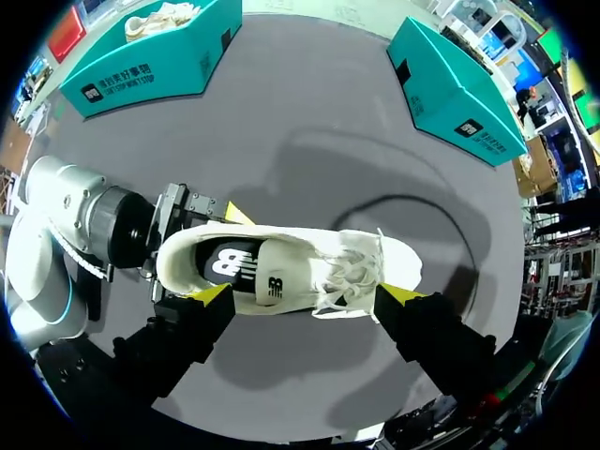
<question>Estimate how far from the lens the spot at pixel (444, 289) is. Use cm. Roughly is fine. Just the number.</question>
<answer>28</answer>
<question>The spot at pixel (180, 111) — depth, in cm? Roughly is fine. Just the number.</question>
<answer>25</answer>
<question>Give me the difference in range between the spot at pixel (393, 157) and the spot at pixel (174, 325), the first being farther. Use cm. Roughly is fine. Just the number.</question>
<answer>24</answer>
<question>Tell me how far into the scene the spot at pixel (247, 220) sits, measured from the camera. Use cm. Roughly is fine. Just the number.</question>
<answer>21</answer>
